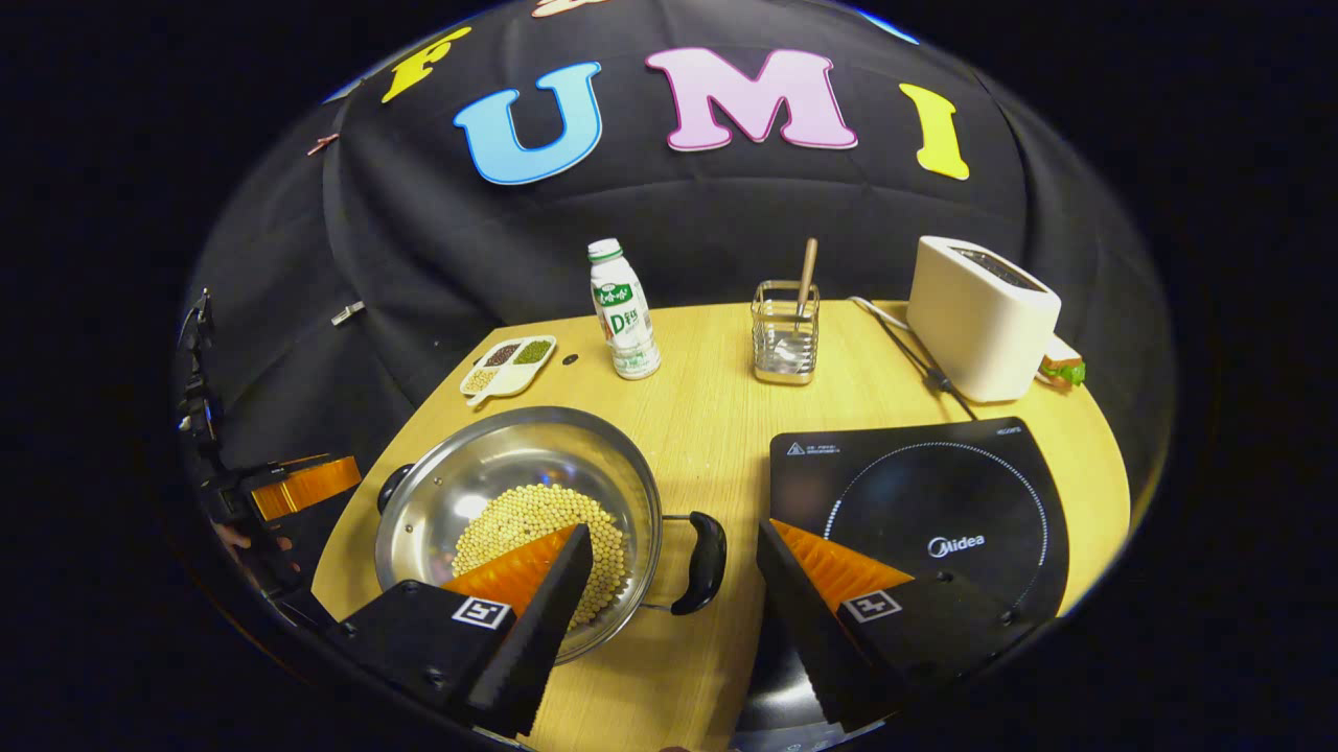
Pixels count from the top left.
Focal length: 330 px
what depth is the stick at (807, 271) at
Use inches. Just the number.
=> 15.4
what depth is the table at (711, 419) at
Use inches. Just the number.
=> 15.6
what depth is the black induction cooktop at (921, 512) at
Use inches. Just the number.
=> 7.7
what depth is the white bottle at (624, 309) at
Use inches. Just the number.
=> 16.0
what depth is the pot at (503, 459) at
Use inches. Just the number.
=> 13.2
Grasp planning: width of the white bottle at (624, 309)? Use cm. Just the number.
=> 6.6
